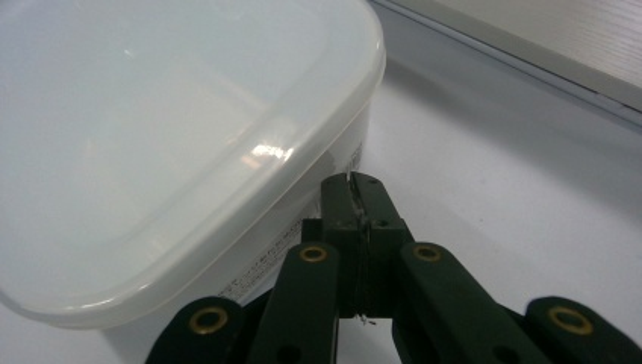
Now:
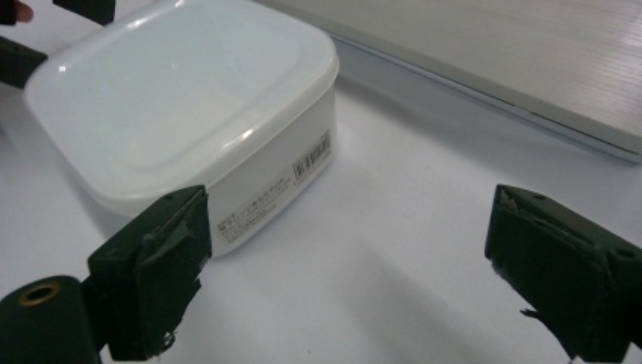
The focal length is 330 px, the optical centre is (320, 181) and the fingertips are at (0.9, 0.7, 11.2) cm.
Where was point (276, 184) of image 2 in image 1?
[292, 228]
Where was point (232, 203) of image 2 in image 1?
[233, 271]
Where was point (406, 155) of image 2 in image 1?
[454, 162]
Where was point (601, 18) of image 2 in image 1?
out of view
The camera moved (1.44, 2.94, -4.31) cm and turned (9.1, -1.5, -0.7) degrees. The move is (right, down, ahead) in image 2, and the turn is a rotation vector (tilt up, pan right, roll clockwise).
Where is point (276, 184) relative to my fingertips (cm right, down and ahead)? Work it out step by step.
In image 1: (292, 228)
Lens distortion: small
Corrected for the turn = (292, 228) rotated by (-9.1, 1.5, 0.7) degrees = (299, 283)
Parallax in y = 283 - 184 = 99 px
Pixels from centre = 283 - 181 = 102 px
Depth = (focal length × move down - pixels from centre × move ahead) / parallax = (330 × 2.94 - 102 × (-4.31)) / 99 = (970.2 - (-439.62)) / 99 = 1409.82 / 99 = 14.2 cm
Right of the camera = (x - centre x) × depth / focal length = (276 - 320) × 14.2 / 330 = -1.9 cm
Down from the camera = (y - centre y) × depth / focal length = (184 - 181) × 14.2 / 330 = 0.1 cm
From the fingertips = (right, down, depth) - fingertips = (-1.9, 0.1, 14.2) - (0.9, 0.7, 11.2) = (-2.8, -0.6, 3.0) cm
Between the fingers? no
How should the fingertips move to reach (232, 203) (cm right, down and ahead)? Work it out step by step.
In image 1: (233, 271)
Lens distortion: small
Corrected for the turn = (233, 271) rotated by (-9.1, 1.5, 0.7) degrees = (236, 328)
Parallax in y = 328 - 203 = 125 px
Pixels from centre = 328 - 181 = 147 px
Depth = (focal length × move down - pixels from centre × move ahead) / parallax = (330 × 2.94 - 147 × (-4.31)) / 125 = (970.2 - (-633.57)) / 125 = 1603.77 / 125 = 12.8 cm
Right of the camera = (x - centre x) × depth / focal length = (232 - 320) × 12.8 / 330 = -3.4 cm
Down from the camera = (y - centre y) × depth / focal length = (203 - 181) × 12.8 / 330 = 0.9 cm
From the fingertips = (right, down, depth) - fingertips = (-3.4, 0.9, 12.8) - (0.9, 0.7, 11.2) = (-4.3, 0.2, 1.6) cm
Between the fingers? maybe
